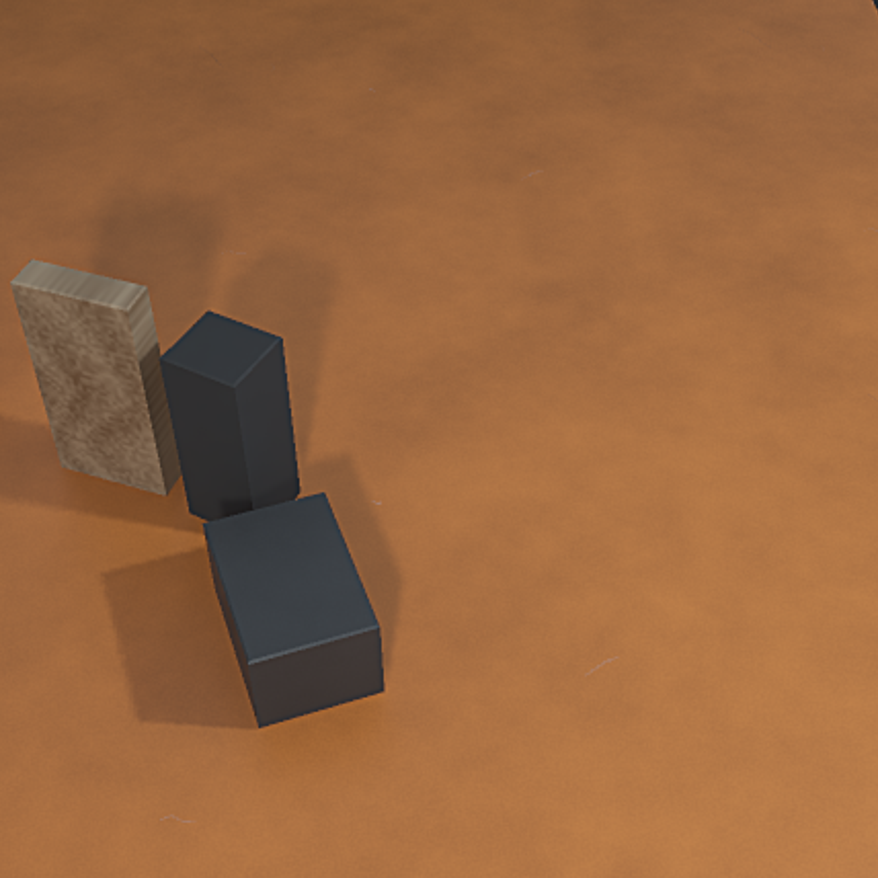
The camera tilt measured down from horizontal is 44 degrees.
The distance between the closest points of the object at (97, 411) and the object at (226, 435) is 1.3 cm.
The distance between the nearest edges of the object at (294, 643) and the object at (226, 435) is 1.6 cm.
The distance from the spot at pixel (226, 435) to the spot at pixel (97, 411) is 6.1 cm.
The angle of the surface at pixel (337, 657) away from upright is 0 degrees.
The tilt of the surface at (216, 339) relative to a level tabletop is 0 degrees.
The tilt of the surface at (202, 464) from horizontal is 90 degrees.
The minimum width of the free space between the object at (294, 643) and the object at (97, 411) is 5.1 cm.
